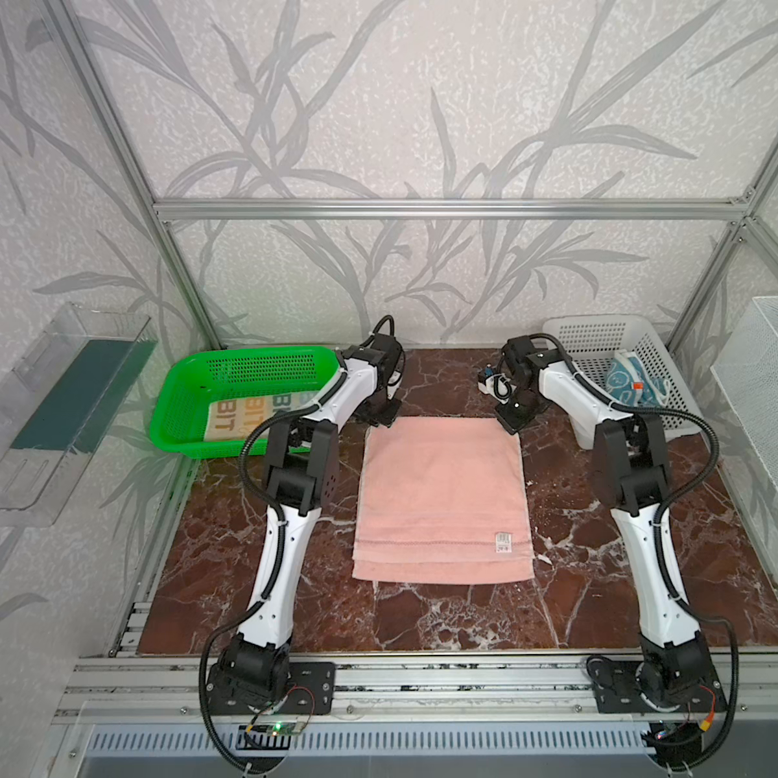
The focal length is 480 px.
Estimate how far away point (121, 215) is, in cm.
89.9
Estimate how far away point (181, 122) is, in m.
0.85
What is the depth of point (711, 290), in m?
1.11
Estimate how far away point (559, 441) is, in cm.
106.3
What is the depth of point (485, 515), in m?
0.94
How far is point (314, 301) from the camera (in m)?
1.17
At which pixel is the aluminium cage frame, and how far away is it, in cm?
(168, 212), 95.5 cm
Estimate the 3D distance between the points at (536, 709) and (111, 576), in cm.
77.1
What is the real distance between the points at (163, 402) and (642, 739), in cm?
106.0
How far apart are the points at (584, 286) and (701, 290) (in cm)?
26.8
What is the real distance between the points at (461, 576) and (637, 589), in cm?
30.4
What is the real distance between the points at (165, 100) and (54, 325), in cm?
43.1
